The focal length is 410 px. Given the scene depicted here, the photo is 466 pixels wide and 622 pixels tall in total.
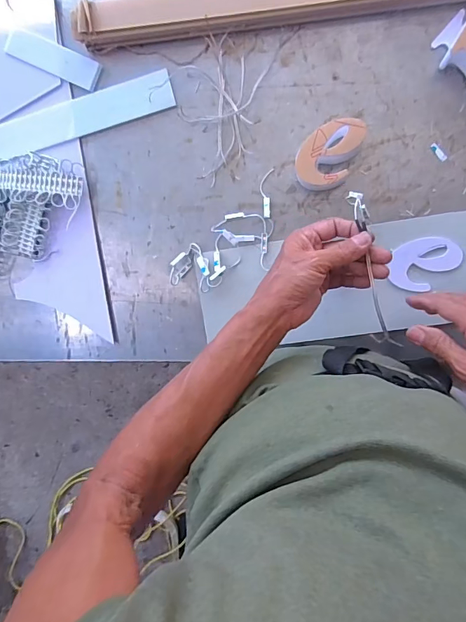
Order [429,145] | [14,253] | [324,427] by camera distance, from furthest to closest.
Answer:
[14,253] → [429,145] → [324,427]

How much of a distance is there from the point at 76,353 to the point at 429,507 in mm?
494

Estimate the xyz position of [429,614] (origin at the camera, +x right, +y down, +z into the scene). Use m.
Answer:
(0.102, 0.157, 0.217)

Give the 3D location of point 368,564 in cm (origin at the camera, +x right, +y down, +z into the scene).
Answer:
(8.0, 14.8, 24.7)

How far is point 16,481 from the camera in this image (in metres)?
1.58

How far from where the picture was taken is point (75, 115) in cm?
55.6

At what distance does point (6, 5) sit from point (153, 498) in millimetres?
655

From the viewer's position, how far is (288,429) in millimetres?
343

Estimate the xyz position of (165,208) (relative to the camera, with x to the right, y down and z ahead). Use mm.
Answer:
(-93, -142, 561)

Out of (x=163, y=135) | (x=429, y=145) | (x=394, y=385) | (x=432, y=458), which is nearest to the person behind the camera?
(x=432, y=458)

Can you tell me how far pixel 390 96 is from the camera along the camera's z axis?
49.0cm

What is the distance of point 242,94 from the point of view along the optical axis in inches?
20.36

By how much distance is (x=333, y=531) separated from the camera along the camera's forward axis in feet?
0.92

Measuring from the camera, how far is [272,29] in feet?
1.64

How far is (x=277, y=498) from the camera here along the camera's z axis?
304 mm

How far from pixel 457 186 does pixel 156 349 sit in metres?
0.45

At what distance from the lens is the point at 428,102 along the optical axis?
48.2 centimetres

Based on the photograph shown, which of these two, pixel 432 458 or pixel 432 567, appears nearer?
pixel 432 567

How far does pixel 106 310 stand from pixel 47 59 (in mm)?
351

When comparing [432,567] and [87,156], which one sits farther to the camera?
[87,156]

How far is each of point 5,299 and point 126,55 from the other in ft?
1.26

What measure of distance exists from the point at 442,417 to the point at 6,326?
0.59 m
